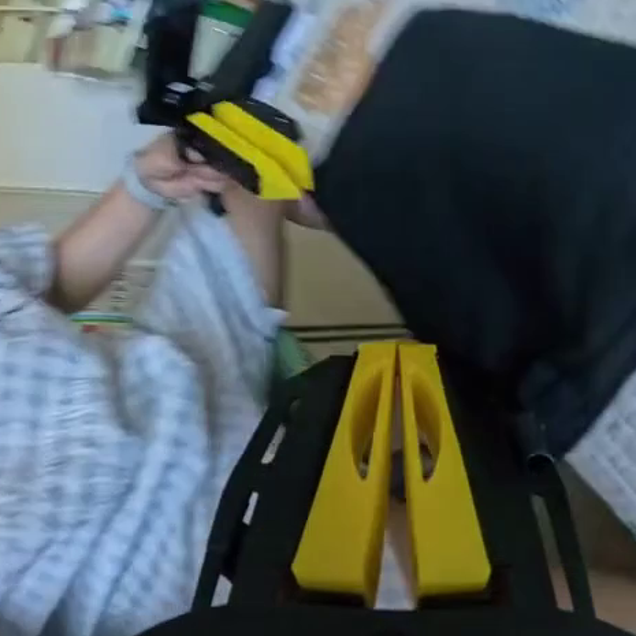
- what is distance of pixel [350, 63] to the camera
Report lengths in millimetres.
- 372 millimeters
- Distance of pixel [174, 97] from the lens? Report lengths in millimetres.
- 269 millimeters
- What distance is pixel [432, 508] from the camera at? Report lengths in millimetres.
- 65 millimeters
- Estimate the extra distance from the camera to pixel [163, 287] compared with pixel [298, 540]. Report lengths in millimetres.
- 393 millimeters
- the depth at pixel [530, 86]? Report lengths in millimetres.
- 170 millimeters
- what depth is pixel [259, 313] at
Report lengths in millimetres.
- 462 millimeters
- Please compute the straight-line distance between pixel [298, 540] and pixel [530, 86]. Report lengths in millimetres.
- 233 millimeters
